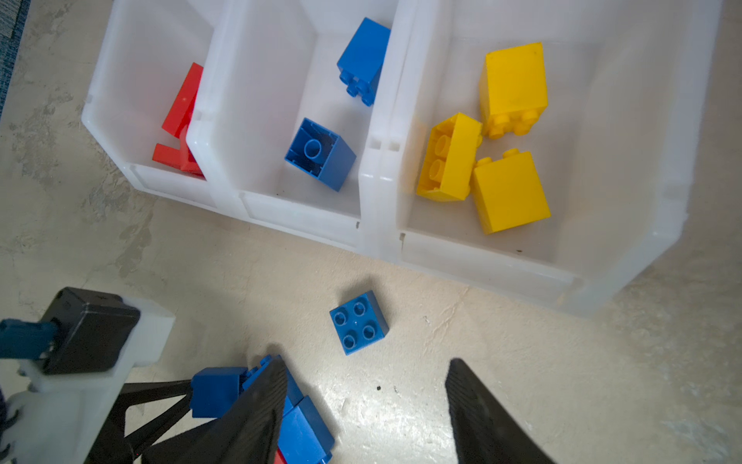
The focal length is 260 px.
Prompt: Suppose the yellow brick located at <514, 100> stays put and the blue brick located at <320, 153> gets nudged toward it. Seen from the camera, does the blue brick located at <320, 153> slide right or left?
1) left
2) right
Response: 2

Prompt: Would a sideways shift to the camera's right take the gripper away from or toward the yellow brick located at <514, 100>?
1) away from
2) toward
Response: 2

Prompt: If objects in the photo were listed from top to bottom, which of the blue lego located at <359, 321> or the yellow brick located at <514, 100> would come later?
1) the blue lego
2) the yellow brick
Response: 1

